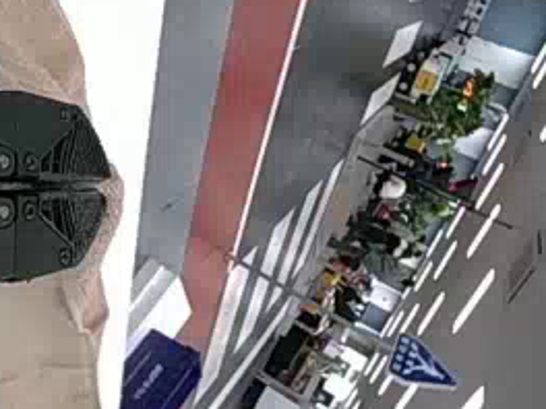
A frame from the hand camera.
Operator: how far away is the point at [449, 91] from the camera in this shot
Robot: 910.8 centimeters
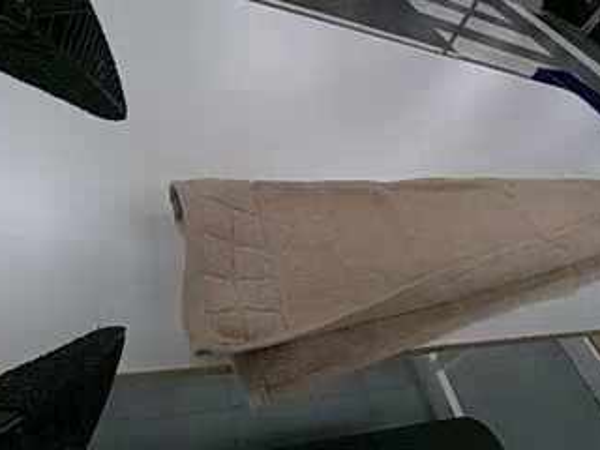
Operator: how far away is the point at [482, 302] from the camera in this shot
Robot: 37.6 centimeters
